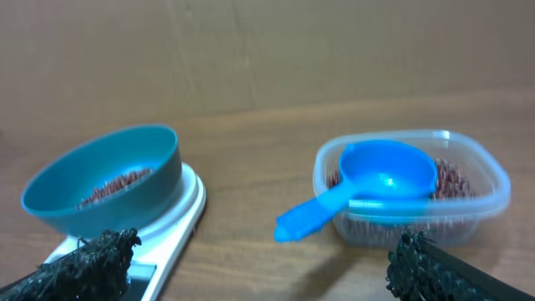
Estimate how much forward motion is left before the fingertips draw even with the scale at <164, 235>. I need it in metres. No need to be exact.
0.16 metres along the approach axis.
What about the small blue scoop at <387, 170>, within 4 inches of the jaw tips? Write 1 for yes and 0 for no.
0
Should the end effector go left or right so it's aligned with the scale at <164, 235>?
My answer: left.
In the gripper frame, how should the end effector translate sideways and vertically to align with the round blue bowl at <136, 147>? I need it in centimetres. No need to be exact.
The gripper should go 19 centimetres left and 9 centimetres down.
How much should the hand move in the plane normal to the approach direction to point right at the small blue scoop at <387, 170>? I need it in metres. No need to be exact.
Go 0.13 metres right and 0.07 metres down.
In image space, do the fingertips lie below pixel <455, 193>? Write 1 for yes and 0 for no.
1.
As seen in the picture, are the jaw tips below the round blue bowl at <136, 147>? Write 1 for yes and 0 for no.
1.
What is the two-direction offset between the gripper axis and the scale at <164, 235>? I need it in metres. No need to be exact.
The alignment correction needed for the scale at <164, 235> in the gripper frame is 0.11 metres left and 0.14 metres down.
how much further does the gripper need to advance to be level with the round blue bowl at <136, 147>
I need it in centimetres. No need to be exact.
It's 28 centimetres.
